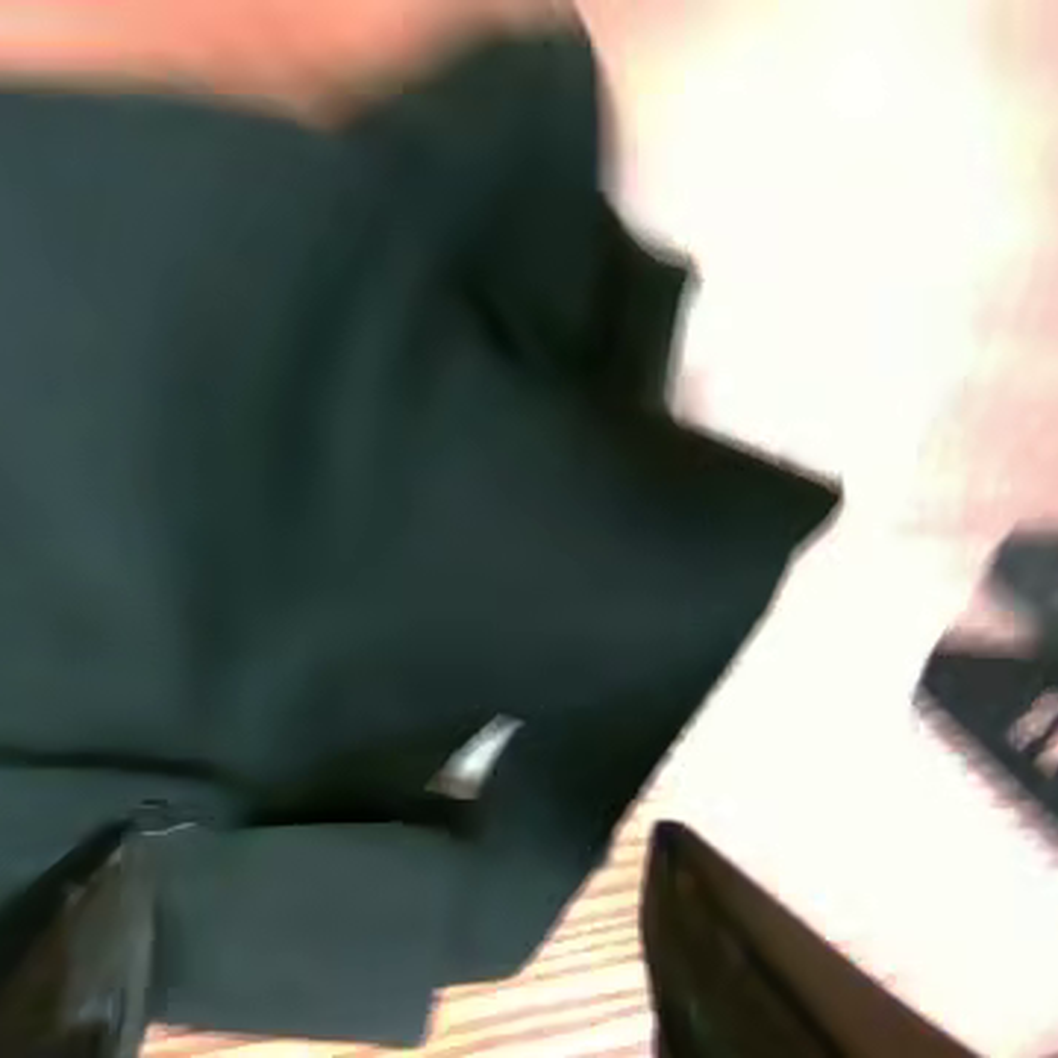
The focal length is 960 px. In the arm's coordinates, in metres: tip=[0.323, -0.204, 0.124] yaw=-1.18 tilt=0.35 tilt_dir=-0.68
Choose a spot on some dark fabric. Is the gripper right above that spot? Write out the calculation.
Dark fabric: at (189, 486)
Going straight down, the gripper lands at: (223, 515)
Gap right in the image ~ -0.008 m
Gap up in the image ~ 0.008 m
Image right, in the arm's axes = (cos(yaw), sin(yaw)) = (cos(-1.18), sin(-1.18)) = (0.381, -0.925)
Image up, in the arm's axes = (-sin(yaw), cos(yaw)) = (0.925, 0.381)
Move = gap right * image right + gap up * image up = -0.008 * (0.381, -0.925) + 0.008 * (0.925, 0.381) = (0.004, 0.010) m
Goal = tip + move = (0.323, -0.204) + (0.004, 0.010) = (0.327, -0.194) m
Distance to move = sqrt(0.004**2 + 0.010**2) = 0.011 m
Lined up (within 0.02 m)? 0.011 < 0.02, so yes
